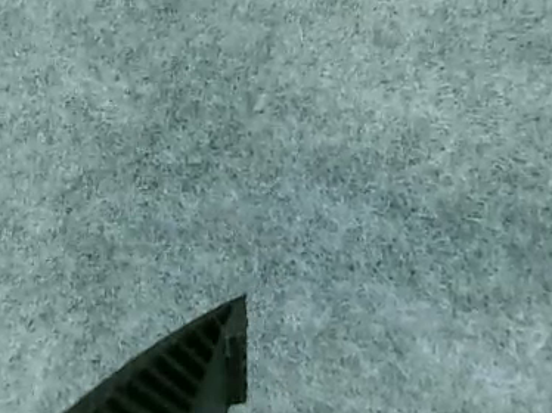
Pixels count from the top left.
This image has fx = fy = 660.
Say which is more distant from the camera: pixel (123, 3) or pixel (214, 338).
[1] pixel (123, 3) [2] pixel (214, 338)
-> 1
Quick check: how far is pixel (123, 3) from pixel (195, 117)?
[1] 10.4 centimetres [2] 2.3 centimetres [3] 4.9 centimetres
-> 3
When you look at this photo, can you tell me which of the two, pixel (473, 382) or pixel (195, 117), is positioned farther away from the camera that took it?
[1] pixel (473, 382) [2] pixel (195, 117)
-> 2
